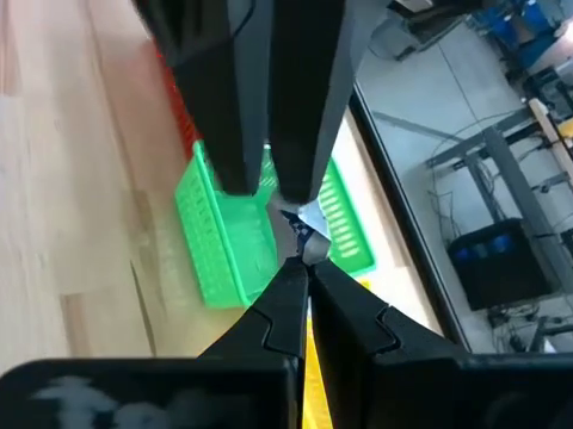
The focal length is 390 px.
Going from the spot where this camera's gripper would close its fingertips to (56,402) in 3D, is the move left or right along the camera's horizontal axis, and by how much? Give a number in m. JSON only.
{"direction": "left", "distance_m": 0.030}

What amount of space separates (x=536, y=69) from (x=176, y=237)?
17.031 feet

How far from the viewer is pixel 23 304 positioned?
19.5 centimetres

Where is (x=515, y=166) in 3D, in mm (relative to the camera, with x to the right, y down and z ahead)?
(1539, -326, 2621)

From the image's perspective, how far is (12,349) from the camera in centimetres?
18.5

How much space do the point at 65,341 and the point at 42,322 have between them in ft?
0.05

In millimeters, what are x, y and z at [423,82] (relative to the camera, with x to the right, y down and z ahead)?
(1318, -1274, 3742)

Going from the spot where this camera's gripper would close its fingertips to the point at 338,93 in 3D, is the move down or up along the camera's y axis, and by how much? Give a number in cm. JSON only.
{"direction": "up", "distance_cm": 5.0}

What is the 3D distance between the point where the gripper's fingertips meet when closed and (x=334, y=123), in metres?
0.04

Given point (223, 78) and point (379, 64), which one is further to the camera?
point (379, 64)

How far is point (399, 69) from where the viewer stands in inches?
137.70

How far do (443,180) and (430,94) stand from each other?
3.581ft

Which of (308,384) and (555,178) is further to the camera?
(555,178)

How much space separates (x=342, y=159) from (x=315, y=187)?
38.2cm

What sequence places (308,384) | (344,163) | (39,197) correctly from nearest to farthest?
(39,197) → (308,384) → (344,163)

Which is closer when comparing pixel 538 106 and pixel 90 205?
pixel 90 205

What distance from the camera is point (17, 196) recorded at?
21.3 cm

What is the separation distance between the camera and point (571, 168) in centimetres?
237.8

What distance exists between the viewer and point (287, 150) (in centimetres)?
11.0

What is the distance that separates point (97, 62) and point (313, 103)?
24.9cm

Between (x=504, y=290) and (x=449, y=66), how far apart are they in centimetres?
297.6

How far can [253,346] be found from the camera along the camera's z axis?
6.0 centimetres

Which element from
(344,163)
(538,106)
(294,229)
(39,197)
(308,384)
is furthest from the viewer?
(538,106)

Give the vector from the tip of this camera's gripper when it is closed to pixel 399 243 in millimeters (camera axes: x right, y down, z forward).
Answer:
(133, 19, 381)

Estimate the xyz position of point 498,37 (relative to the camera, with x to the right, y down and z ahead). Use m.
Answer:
(2.506, -2.097, 4.572)

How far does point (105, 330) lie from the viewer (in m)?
0.22

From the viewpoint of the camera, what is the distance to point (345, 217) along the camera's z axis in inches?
13.52
